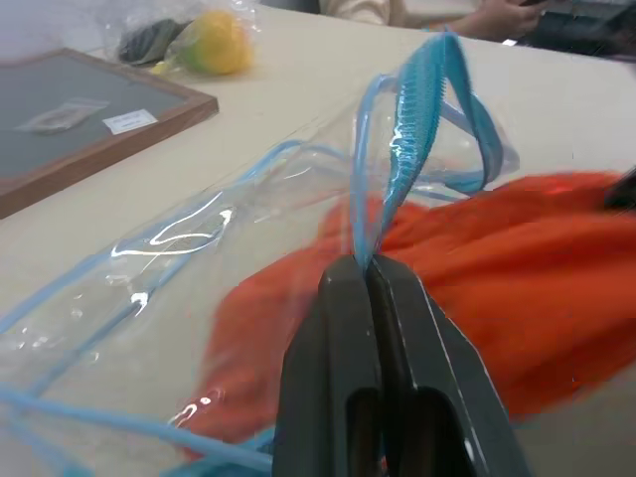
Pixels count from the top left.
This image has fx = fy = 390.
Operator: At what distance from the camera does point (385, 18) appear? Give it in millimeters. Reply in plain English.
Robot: 801mm, roughly.
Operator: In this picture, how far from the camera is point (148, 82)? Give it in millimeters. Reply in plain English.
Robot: Around 449mm.
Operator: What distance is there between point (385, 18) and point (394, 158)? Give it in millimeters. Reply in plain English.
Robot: Just about 838mm.
